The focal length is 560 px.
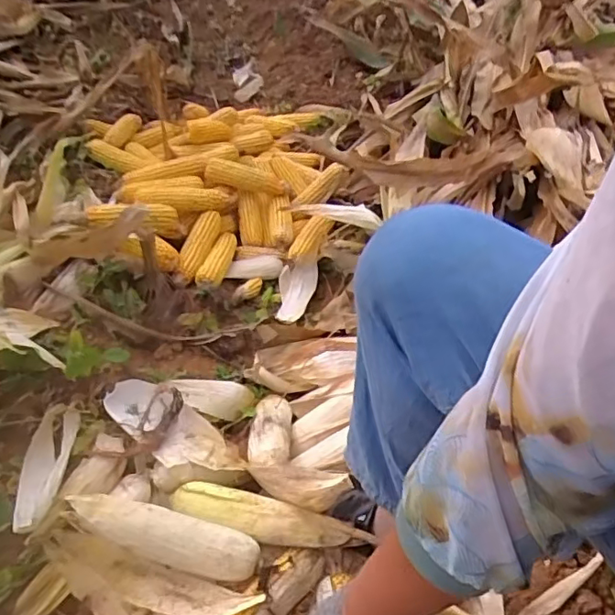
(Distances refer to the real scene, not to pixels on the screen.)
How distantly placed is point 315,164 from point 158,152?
1.353 ft

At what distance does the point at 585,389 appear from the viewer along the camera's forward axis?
9.57 inches

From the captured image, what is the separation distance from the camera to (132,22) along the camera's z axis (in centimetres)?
249.8

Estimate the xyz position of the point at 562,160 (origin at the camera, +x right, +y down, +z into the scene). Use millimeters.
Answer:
(542, -311, 1199)

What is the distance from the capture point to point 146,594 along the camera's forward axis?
1.990 feet

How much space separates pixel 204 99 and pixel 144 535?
1.715 meters

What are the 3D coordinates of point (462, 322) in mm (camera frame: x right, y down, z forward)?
(112, 11, 404)

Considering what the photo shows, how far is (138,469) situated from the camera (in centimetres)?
75.4

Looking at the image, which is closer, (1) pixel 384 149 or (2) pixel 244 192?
(2) pixel 244 192

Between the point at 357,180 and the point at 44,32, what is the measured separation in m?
1.786

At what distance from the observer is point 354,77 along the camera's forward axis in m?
2.122

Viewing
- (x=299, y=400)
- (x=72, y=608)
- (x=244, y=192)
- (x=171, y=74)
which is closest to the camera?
(x=72, y=608)

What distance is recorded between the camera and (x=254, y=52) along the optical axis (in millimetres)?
2464

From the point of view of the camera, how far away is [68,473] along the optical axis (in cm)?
68.0

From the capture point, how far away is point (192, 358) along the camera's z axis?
0.982 m

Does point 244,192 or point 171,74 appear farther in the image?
point 171,74

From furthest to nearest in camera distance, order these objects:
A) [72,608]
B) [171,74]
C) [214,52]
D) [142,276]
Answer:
[214,52] → [171,74] → [142,276] → [72,608]

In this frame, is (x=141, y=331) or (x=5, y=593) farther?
(x=141, y=331)

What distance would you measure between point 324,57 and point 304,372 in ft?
5.872

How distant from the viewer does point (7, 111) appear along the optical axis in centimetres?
144.8

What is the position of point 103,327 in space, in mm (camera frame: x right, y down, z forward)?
(-349, 35, 961)

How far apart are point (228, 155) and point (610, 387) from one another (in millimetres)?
1243

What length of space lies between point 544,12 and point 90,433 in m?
1.779
